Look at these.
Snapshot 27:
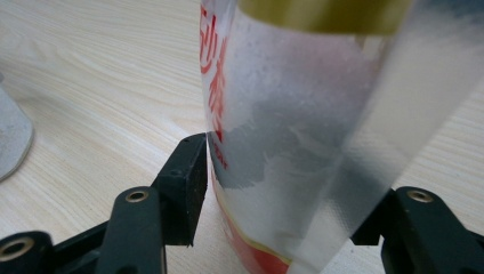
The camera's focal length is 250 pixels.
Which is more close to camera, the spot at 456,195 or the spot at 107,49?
spot at 456,195
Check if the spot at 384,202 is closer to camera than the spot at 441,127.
yes
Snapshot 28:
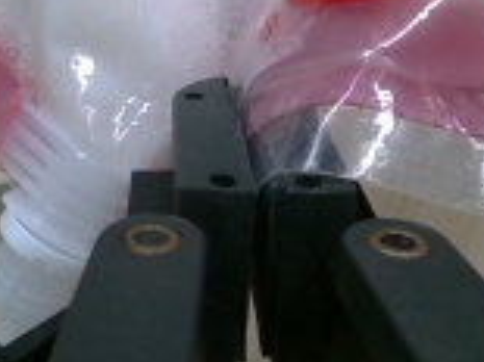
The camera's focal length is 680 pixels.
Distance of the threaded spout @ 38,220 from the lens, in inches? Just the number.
5.3
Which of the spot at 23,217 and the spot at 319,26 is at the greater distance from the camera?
spot at 23,217
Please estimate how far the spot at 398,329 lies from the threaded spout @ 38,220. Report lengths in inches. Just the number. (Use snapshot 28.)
3.5
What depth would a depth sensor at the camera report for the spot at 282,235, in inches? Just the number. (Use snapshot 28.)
3.4
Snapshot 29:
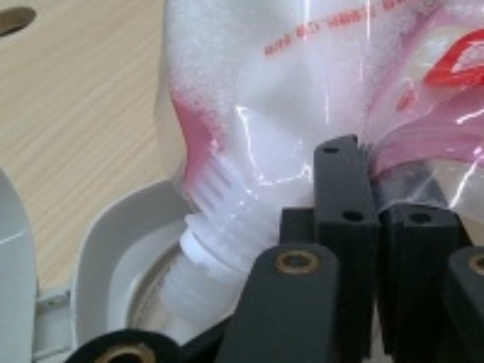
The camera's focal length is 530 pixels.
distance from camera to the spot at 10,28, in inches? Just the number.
18.6
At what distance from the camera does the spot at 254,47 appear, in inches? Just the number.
5.5
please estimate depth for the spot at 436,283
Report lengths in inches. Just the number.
3.2
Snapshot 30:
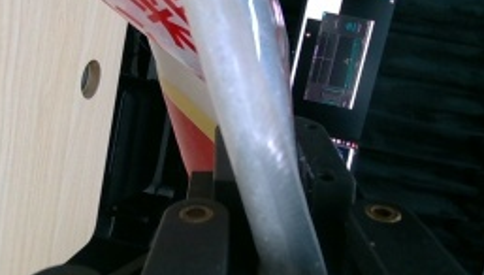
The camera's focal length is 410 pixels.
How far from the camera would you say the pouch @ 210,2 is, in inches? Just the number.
2.6
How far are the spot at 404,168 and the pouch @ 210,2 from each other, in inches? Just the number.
81.9
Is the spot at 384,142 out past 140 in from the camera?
no
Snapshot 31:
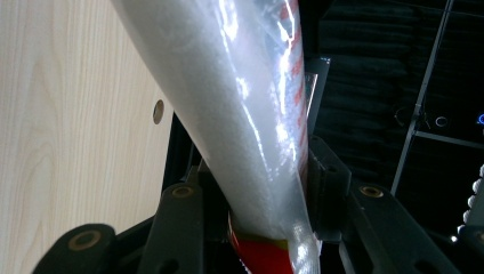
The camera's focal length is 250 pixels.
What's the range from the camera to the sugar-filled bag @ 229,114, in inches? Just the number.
2.4
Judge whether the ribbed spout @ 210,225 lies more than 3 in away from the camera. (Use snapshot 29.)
yes
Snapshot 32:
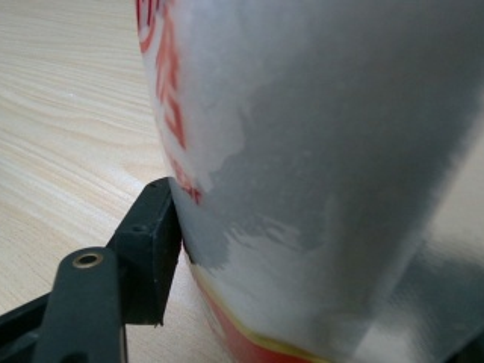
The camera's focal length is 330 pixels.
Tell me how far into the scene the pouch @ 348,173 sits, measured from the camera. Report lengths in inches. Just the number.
1.9
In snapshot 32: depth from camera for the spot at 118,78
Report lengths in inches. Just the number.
10.8
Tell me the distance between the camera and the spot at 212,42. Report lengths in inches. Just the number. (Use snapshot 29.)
5.7
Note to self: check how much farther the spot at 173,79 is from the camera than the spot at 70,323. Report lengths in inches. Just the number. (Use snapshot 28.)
2.7
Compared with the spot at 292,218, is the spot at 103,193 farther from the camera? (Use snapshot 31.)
yes
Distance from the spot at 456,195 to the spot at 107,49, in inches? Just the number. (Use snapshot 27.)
14.7
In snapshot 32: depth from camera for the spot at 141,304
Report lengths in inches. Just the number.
2.9
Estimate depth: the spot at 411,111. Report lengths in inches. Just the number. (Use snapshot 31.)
73.9
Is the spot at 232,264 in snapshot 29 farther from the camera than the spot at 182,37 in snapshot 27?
no
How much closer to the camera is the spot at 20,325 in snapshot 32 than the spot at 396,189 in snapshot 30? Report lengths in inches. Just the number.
76.6
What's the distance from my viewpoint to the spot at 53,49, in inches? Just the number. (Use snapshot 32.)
12.9
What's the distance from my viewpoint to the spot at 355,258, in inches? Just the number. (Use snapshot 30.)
2.7
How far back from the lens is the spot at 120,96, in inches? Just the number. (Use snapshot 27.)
9.5
